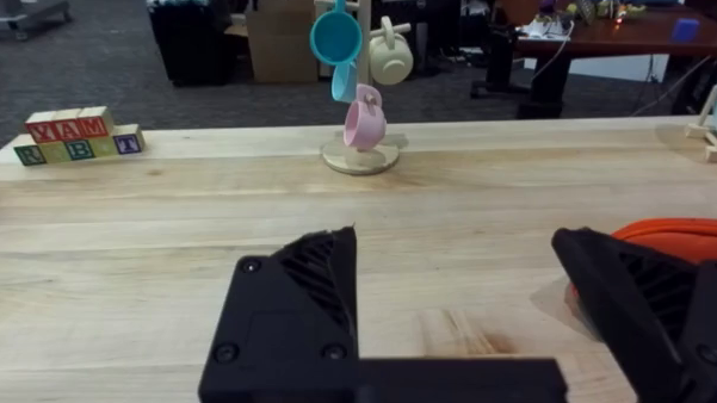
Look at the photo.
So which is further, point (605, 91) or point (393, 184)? Point (605, 91) lies farther out.
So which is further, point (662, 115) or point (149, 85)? Point (149, 85) lies farther out.
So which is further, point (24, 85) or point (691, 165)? Point (24, 85) lies farther out.
